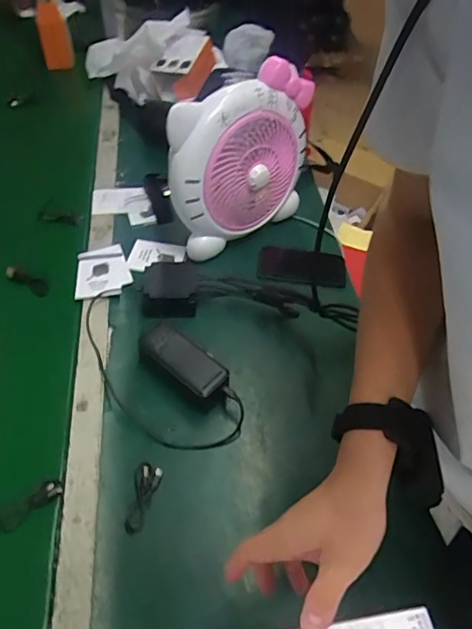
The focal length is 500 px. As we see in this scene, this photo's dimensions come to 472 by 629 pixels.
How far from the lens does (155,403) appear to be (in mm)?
666

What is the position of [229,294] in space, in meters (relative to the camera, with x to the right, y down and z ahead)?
(-0.009, -0.031, 0.756)

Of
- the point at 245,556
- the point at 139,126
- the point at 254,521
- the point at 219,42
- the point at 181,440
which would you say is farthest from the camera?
the point at 219,42

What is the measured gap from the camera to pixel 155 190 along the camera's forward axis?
3.100 feet

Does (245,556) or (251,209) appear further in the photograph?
(251,209)

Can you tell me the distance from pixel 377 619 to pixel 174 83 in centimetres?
100.6

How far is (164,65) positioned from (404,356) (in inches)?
34.22

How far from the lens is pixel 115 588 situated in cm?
51.5

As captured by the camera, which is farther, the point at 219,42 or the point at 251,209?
the point at 219,42

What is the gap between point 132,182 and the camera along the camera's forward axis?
3.113 ft

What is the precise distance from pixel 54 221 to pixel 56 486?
0.47m

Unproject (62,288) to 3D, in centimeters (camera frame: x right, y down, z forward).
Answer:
(-28.0, -4.2, 80.0)

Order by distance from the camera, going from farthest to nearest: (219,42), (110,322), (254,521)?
(219,42), (110,322), (254,521)

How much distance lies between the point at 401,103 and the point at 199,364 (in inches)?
16.46

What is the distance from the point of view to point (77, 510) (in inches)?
22.57

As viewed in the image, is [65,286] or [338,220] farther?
[338,220]

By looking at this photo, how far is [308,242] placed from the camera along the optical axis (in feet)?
2.88

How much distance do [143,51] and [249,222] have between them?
55.6 cm

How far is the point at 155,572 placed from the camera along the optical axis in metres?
0.53

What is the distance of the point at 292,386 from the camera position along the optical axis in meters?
0.70

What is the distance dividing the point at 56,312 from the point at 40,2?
758 mm

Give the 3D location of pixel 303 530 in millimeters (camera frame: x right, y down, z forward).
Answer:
(50, 161, 369)

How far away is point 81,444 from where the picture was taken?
2.056 feet
